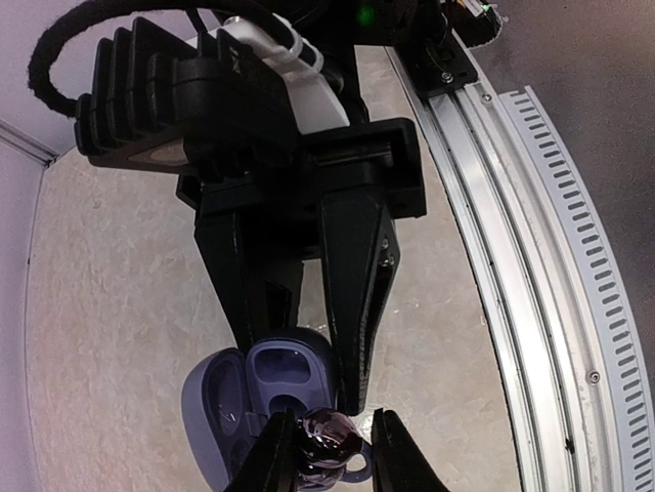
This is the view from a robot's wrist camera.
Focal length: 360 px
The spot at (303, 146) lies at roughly 127 millimeters from the camera.
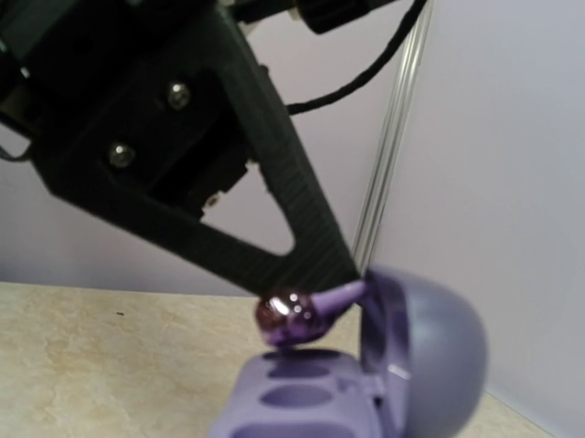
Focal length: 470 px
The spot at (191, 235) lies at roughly 107 millimeters from the camera.
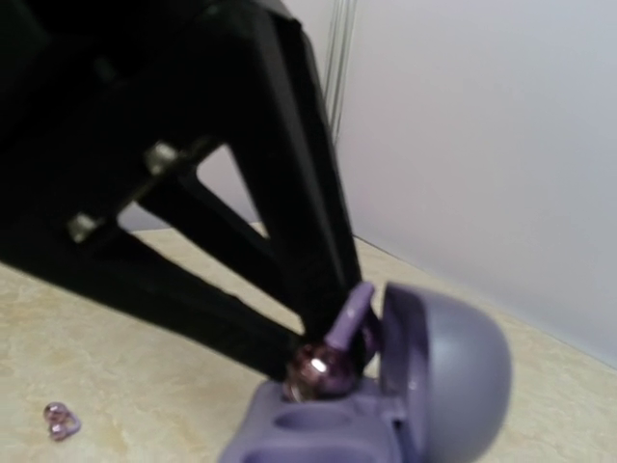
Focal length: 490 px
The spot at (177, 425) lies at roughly 355 millimeters from the camera.
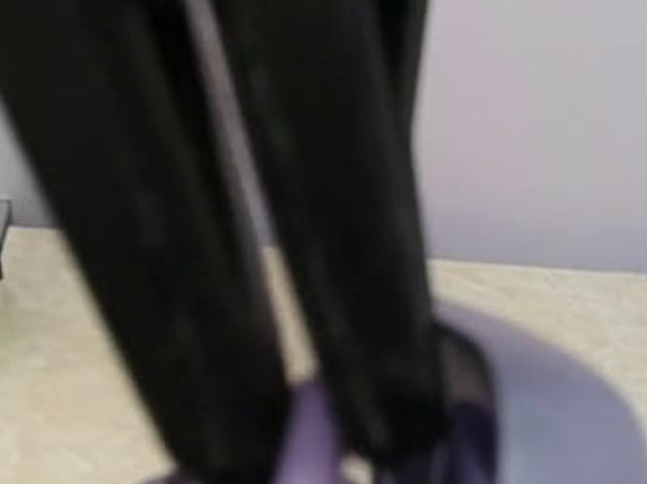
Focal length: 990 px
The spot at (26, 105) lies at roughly 63 millimeters from the camera.
